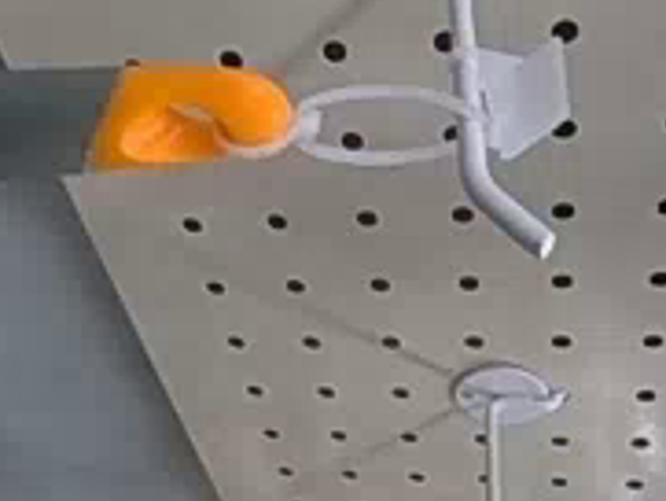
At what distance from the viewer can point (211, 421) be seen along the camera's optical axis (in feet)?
1.109

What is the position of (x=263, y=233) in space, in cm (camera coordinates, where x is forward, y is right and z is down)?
(25.8, -2.3, -0.6)

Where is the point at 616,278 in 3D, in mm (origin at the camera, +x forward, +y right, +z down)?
(249, 87, 8)

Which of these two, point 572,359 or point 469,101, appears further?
point 572,359

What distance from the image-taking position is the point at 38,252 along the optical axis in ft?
1.067

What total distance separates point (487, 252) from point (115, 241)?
0.406 ft

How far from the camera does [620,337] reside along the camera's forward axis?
0.877ft

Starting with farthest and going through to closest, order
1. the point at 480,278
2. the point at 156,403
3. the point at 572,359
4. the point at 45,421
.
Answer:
the point at 45,421 → the point at 156,403 → the point at 572,359 → the point at 480,278

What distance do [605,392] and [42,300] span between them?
0.233 m

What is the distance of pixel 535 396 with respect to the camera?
0.952 ft

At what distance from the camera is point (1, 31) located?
0.218m

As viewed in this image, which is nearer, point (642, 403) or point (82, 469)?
point (642, 403)

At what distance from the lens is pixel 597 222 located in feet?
0.772

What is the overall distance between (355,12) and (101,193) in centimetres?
10.7

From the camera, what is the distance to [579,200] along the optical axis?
0.231m

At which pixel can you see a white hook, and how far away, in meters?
[465, 12], 0.149 meters

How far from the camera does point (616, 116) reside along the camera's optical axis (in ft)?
0.688

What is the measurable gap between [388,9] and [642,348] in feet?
0.482
